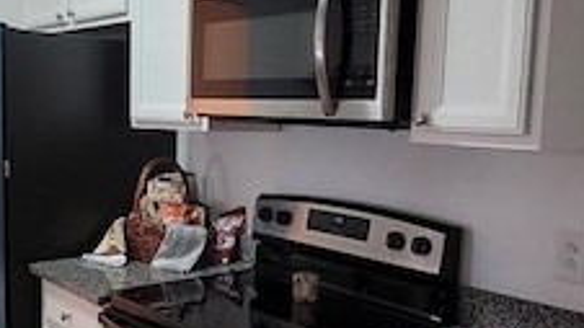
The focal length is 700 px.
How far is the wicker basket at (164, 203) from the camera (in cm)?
239.1
